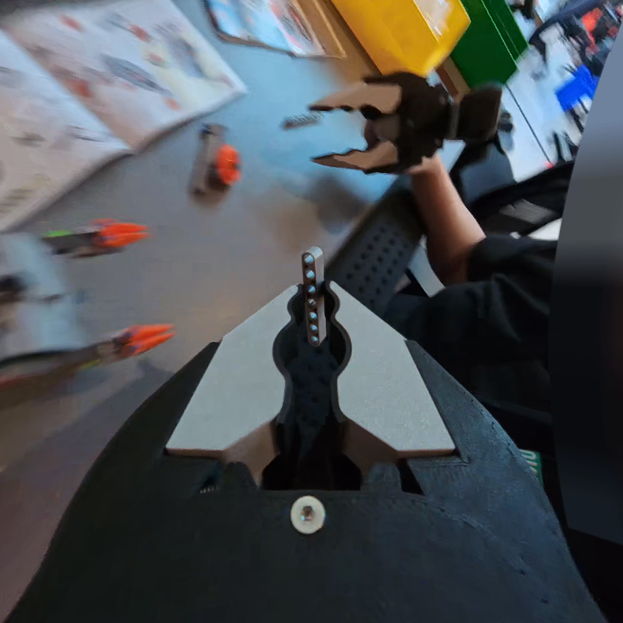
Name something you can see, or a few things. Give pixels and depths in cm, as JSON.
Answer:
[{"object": "grey table", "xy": [213, 265], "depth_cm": 30.3}, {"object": "green bin", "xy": [491, 33], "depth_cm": 68.6}]

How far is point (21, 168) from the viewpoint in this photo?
226mm

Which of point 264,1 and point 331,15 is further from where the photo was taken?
point 331,15

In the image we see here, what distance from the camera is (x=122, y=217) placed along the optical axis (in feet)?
0.88

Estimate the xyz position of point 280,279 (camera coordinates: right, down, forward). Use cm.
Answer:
(-3.6, -3.7, 34.1)

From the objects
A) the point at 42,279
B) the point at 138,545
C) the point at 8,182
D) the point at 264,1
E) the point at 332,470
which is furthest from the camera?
the point at 264,1

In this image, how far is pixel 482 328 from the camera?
0.31 metres

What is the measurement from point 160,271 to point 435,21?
2.180ft

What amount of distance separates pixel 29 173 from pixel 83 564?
0.29 m

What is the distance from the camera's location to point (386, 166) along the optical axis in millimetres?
349

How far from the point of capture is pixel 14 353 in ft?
0.43

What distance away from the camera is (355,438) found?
69 millimetres

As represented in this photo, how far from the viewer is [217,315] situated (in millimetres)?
294

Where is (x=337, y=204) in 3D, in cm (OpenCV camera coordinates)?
(3.8, -15.4, 41.9)

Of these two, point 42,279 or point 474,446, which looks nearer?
point 474,446

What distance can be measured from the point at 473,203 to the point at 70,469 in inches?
51.39

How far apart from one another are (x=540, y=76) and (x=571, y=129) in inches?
36.71

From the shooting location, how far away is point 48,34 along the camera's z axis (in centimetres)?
25.8
